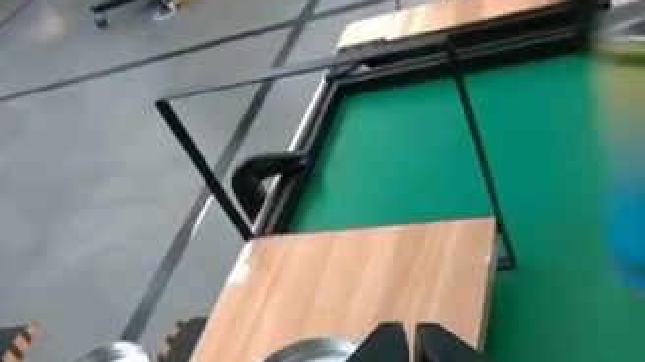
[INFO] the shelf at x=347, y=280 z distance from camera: 42.6 cm
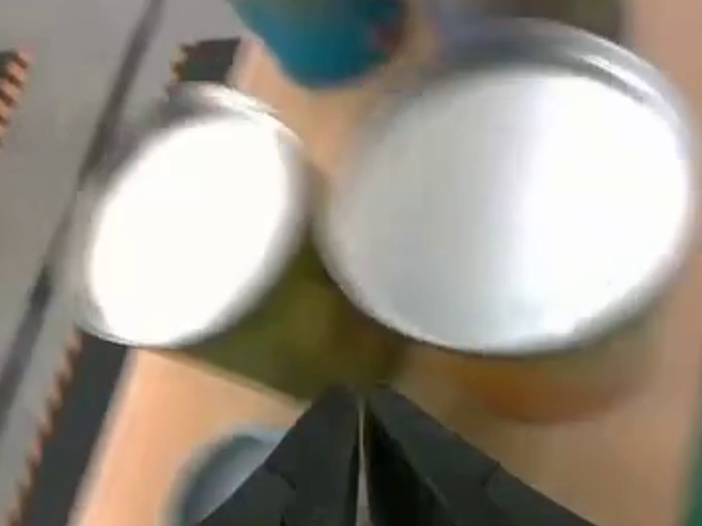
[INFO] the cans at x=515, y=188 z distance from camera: 12.2 cm
